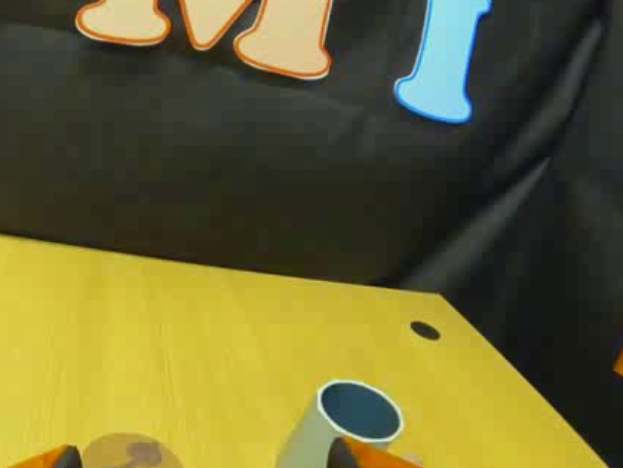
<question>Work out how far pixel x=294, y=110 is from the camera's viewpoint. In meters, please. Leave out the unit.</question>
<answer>0.625</answer>
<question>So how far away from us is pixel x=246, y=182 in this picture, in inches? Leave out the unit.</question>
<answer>25.5</answer>
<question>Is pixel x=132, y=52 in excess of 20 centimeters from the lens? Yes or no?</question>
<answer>Yes</answer>
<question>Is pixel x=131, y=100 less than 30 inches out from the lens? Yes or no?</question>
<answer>Yes</answer>
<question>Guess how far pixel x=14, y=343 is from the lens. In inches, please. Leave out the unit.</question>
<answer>15.1</answer>
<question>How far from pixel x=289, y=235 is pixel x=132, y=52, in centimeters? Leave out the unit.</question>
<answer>37.2</answer>
